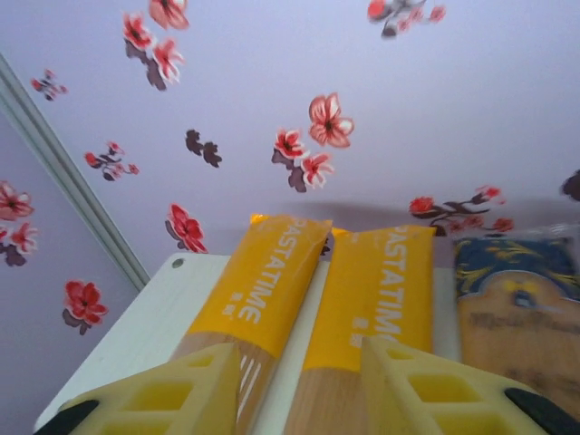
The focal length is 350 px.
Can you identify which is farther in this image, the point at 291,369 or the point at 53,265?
the point at 53,265

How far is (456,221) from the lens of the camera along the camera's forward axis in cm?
44.5

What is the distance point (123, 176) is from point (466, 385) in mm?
670

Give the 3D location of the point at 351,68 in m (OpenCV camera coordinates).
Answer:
(0.063, -0.162, 0.380)

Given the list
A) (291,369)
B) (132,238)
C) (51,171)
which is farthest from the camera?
(132,238)

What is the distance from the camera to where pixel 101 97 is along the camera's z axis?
1.768 feet

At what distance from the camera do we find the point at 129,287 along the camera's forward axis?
2.663ft

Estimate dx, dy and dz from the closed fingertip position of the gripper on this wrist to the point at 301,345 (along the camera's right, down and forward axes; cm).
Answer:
(0.5, 5.9, 17.2)

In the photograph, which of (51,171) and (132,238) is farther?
(132,238)

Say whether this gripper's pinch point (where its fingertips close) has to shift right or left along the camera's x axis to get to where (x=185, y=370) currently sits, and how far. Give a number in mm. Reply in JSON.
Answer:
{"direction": "left", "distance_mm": 24}

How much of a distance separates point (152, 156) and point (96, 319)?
402 millimetres

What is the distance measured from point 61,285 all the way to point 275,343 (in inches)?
23.79

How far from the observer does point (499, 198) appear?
406 mm

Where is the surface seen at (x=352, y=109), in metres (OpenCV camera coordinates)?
(0.070, -0.126, 0.406)

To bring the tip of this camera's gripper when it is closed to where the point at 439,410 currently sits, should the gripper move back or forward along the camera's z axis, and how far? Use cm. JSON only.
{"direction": "back", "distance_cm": 3.6}

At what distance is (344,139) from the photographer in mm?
433

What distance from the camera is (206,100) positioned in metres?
0.473

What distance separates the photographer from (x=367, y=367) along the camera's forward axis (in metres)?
0.082

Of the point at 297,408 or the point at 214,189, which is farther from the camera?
the point at 214,189

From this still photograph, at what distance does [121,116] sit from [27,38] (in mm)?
170

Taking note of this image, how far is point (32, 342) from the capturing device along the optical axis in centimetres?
63.0

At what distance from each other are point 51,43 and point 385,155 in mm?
506

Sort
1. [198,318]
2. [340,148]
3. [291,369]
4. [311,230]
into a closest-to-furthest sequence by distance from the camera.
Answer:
1. [291,369]
2. [198,318]
3. [311,230]
4. [340,148]

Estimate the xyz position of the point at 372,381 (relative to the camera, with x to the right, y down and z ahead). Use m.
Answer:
(0.018, 0.036, 0.078)

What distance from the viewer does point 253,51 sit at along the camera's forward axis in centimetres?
40.9

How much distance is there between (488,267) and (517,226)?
8.75 inches

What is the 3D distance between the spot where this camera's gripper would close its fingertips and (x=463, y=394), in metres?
0.041
